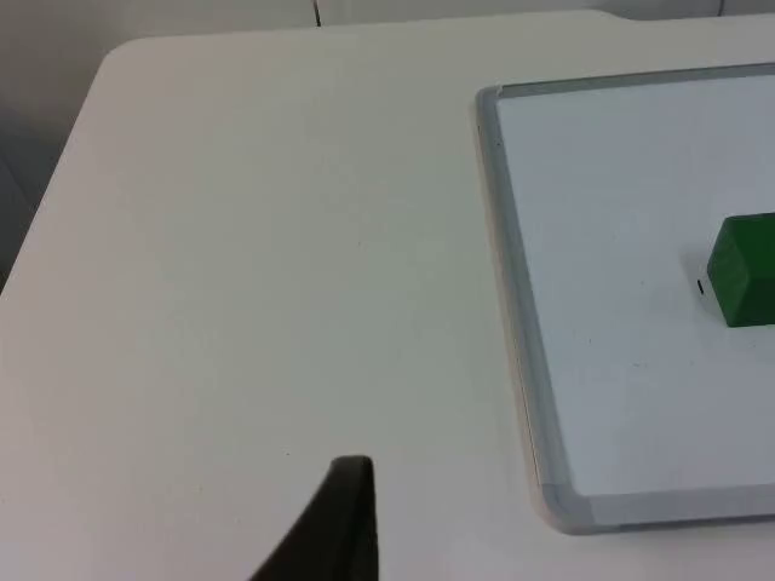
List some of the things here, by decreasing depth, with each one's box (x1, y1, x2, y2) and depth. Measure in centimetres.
1. whiteboard with gray frame: [477, 64, 775, 533]; 54.2 cm
2. green block: [707, 213, 775, 327]; 43.1 cm

